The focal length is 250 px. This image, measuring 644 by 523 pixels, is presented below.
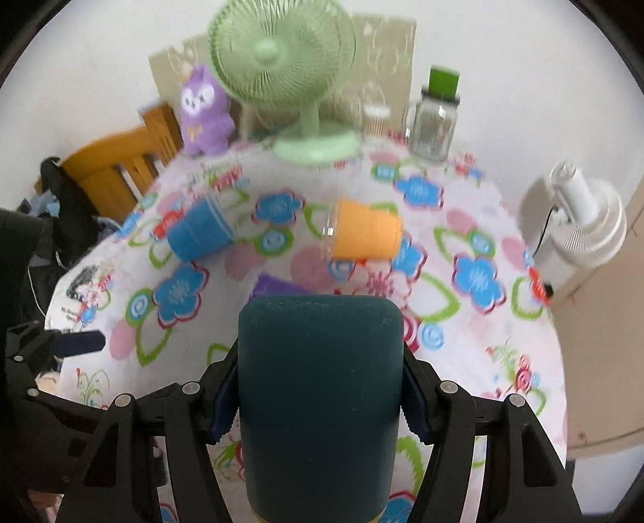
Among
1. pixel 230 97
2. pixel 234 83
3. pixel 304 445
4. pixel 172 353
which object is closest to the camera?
pixel 304 445

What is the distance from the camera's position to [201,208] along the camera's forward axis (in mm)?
260

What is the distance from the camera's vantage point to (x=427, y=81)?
14.63 inches

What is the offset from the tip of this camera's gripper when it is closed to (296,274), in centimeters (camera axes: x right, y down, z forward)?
(-2.8, -3.7, 15.1)

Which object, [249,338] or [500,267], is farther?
[500,267]

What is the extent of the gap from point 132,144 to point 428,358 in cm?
80.4

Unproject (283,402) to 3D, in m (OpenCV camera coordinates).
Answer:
(-0.013, 0.044, 0.077)

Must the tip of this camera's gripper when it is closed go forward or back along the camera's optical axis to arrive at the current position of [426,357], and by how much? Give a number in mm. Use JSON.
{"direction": "forward", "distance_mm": 88}

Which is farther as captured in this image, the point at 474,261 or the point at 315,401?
the point at 474,261

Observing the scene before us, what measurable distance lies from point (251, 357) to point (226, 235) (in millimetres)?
227

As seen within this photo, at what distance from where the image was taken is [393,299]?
10.06 inches

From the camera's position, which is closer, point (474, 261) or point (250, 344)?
point (250, 344)

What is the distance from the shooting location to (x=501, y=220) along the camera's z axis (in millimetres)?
320

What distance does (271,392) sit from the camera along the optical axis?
0.257ft

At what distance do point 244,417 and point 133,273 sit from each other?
34.0 centimetres

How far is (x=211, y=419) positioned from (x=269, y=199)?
339 millimetres

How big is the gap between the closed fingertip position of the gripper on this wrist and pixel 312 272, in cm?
15.6

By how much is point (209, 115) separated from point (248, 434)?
0.538 m

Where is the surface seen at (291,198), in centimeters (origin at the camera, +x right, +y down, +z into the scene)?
(-4.3, -11.5, 35.6)

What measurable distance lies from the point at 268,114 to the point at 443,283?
0.506 meters

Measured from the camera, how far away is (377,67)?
1.202ft

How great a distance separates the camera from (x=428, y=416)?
6.4 centimetres

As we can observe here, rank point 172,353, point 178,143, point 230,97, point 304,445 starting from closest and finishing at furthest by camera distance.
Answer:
point 304,445, point 172,353, point 230,97, point 178,143

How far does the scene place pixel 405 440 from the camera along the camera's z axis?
0.577 feet

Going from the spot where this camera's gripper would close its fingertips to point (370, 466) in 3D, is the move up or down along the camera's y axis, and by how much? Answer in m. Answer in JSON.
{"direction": "down", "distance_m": 0.036}

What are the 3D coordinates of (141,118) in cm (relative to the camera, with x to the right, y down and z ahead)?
(-49.2, -43.3, 44.3)

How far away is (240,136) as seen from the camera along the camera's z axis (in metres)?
0.514
